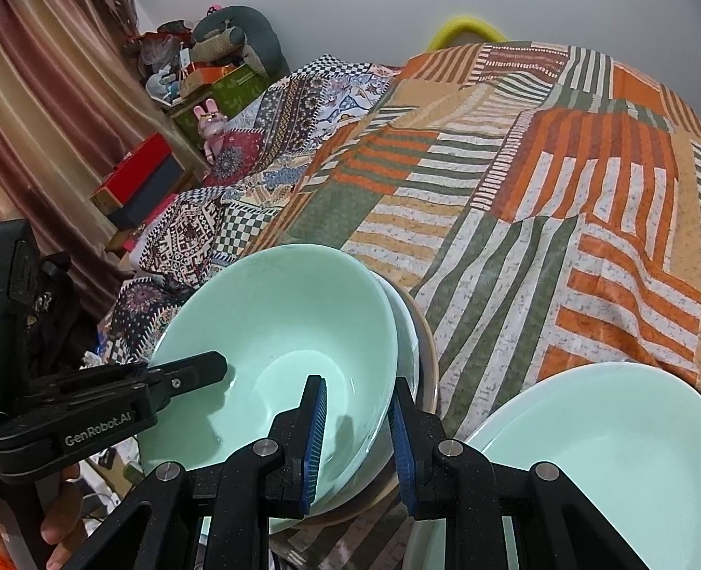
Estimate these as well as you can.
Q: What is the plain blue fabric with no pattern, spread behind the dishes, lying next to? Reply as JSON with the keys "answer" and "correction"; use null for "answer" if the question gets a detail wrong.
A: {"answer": null, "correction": "The fabric behind the dishes isn't plain blue; it is patterned with orange, green, tan and white stripes."}
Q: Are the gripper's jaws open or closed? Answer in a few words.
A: Open, with a gap between them
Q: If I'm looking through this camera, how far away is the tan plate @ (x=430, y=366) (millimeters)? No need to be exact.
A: 131
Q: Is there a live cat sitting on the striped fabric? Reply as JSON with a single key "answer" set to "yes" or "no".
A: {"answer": "no"}
